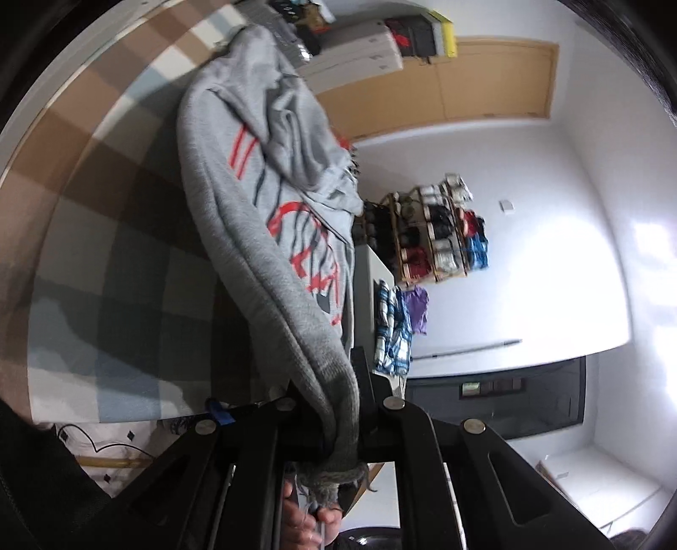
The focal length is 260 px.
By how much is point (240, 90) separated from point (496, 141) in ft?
7.176

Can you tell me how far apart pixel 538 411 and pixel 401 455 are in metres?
3.211

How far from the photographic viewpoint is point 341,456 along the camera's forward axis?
0.072 metres

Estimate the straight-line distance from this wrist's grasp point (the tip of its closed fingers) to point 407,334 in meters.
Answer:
0.554

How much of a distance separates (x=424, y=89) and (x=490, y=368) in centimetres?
198.5

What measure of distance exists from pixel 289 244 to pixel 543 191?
1.994 meters

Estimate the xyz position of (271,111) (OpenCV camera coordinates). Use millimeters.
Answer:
(-91, -242, 289)

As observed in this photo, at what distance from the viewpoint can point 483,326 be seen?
4.525ft

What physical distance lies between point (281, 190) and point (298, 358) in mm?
327

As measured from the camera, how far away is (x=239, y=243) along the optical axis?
0.086 m

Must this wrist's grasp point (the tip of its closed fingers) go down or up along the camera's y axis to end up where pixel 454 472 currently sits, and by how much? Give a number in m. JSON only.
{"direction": "down", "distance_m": 0.023}

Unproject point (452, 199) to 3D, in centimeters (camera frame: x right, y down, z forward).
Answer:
(68.7, -52.6, 138.1)

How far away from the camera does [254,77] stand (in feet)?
0.929

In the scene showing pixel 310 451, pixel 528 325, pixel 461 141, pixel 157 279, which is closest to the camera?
pixel 310 451

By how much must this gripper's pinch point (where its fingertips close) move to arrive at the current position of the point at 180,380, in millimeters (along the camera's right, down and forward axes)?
(-132, 43, 49)

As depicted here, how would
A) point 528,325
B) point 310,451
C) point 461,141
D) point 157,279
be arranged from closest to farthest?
1. point 310,451
2. point 157,279
3. point 528,325
4. point 461,141

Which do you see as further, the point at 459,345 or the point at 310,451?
the point at 459,345

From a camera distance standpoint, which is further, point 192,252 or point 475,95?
point 475,95

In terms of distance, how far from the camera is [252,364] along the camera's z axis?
261 mm

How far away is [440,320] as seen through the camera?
4.894 ft

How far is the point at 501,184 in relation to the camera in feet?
4.988

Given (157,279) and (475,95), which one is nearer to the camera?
(157,279)

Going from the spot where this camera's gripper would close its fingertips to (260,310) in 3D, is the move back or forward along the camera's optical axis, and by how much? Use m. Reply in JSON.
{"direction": "back", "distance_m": 0.049}

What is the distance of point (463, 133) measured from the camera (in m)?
1.723

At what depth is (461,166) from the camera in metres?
1.676

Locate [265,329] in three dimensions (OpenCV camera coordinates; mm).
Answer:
(-24, 14, 82)

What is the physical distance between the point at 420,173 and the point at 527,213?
86.5cm
